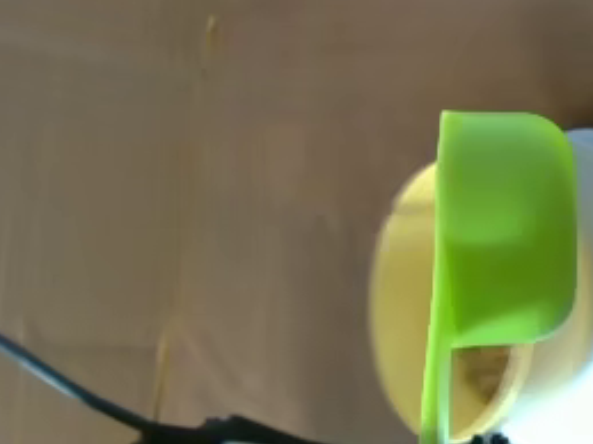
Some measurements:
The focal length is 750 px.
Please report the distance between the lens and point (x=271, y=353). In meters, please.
Somewhere near 0.708 m.
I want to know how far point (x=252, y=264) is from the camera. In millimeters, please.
Close to 783 mm.
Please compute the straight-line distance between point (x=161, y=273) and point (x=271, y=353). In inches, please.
It's about 15.5 in.
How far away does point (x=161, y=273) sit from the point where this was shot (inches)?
It's 41.9 in away.
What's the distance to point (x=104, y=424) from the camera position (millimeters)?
Around 1077 mm.
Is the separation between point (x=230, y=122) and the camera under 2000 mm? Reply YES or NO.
YES
